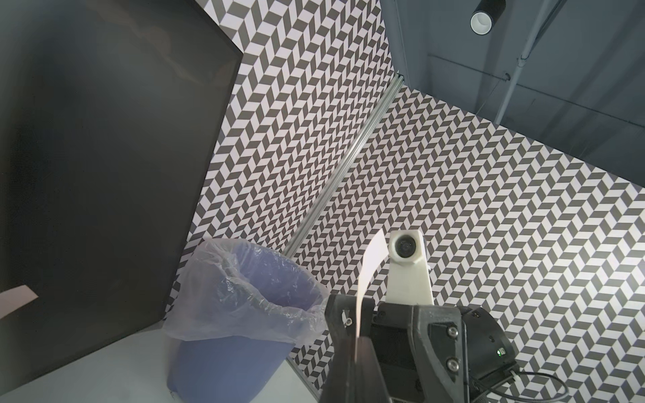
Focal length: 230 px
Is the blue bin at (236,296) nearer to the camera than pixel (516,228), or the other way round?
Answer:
blue bin at (236,296)
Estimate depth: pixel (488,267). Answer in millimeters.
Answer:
661
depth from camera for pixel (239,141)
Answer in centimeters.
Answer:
51.7
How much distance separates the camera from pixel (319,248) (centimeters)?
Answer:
86.3
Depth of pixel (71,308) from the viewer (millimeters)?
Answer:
215
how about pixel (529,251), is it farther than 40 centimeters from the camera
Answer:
yes
